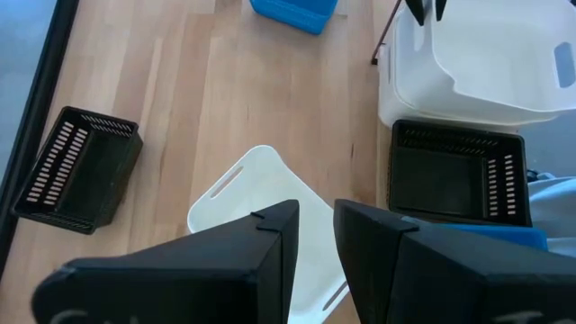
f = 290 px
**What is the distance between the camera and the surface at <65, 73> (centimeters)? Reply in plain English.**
Approximately 47.1 cm.

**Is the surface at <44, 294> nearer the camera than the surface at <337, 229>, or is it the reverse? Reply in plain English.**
The nearer one is the surface at <44, 294>.

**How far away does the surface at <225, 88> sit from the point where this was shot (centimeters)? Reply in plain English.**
It's 47.7 cm away.

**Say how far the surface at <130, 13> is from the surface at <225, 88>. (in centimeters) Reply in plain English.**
About 23.3 cm.

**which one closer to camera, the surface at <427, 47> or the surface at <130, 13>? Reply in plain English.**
The surface at <427, 47>, it seems.

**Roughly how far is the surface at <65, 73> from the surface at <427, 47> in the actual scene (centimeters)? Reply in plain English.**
About 53.8 cm apart.

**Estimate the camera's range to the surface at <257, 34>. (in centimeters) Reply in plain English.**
51.1 cm from the camera.

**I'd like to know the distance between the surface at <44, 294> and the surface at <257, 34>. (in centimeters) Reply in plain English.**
Best guess: 53.5 cm.

